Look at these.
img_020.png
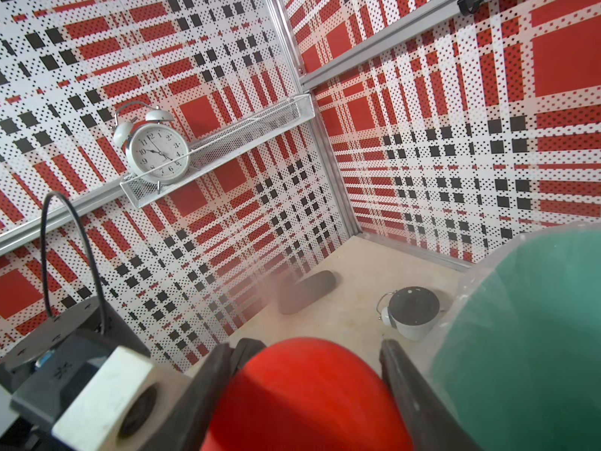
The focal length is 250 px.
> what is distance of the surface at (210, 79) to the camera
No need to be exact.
The surface at (210, 79) sits 60 cm from the camera.
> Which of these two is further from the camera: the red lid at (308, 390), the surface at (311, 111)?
Looking at the red lid at (308, 390) and the surface at (311, 111), the one further back is the surface at (311, 111).
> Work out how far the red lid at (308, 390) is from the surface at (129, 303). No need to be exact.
The 3D distance between the red lid at (308, 390) and the surface at (129, 303) comes to 69 cm.
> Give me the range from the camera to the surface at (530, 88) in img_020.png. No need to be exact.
Measured from the camera, the surface at (530, 88) in img_020.png is 35 cm away.
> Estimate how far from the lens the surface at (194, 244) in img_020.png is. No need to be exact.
The z-distance from the camera to the surface at (194, 244) in img_020.png is 65 cm.
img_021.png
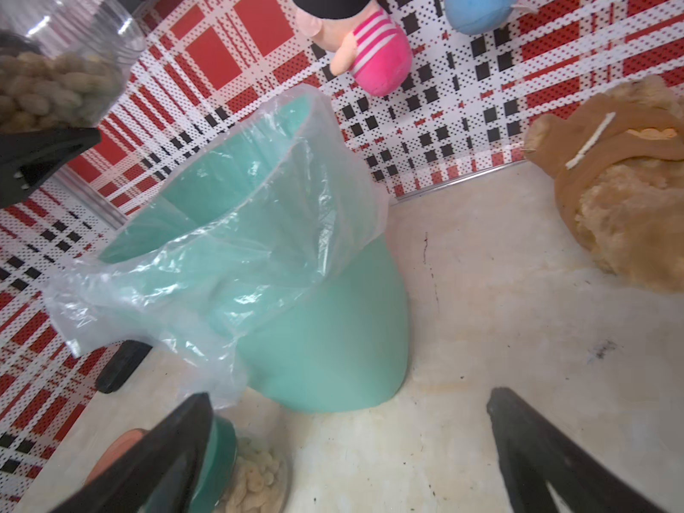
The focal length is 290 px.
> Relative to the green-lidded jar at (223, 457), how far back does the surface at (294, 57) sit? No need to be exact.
The offset in depth of the surface at (294, 57) relative to the green-lidded jar at (223, 457) is 22 cm.
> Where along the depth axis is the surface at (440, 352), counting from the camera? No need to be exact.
The camera sees the surface at (440, 352) at a depth of 32 cm.
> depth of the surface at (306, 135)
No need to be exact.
The distance from the camera to the surface at (306, 135) is 19 cm.
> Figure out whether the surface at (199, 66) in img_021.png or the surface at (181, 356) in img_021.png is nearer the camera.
Between the surface at (181, 356) in img_021.png and the surface at (199, 66) in img_021.png, the lens is nearest to the surface at (181, 356) in img_021.png.
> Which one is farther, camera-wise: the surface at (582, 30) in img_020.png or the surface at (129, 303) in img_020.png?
Checking the surface at (582, 30) in img_020.png against the surface at (129, 303) in img_020.png, the farther from the camera turns out to be the surface at (129, 303) in img_020.png.
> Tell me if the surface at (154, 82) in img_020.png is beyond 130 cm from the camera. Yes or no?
No
